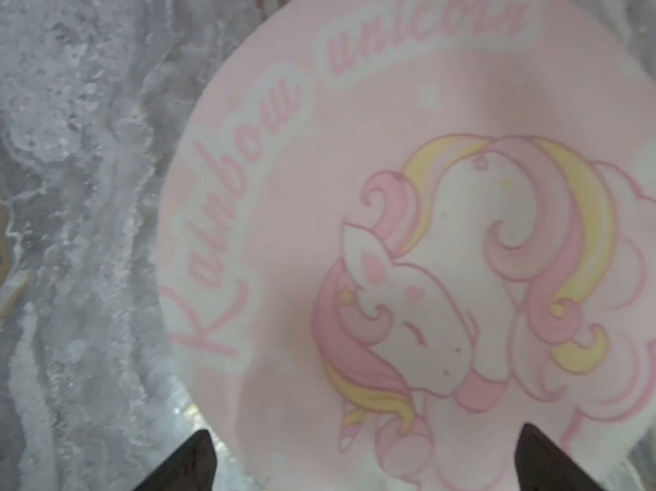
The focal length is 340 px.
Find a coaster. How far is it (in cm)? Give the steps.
Position in the image: (429, 228)
Opposite edges: (252, 35), (609, 470)
Size in pixels = √((609 - 252)² + (470 - 35)²) = 563 px
Physical size ≈ 17.8 cm
Depth = focal length × physical size / size in pixels = 340 × 17.8 / 563 = 10.7 cm
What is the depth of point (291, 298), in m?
0.109
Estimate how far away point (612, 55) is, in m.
0.113
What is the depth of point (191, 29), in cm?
11.2
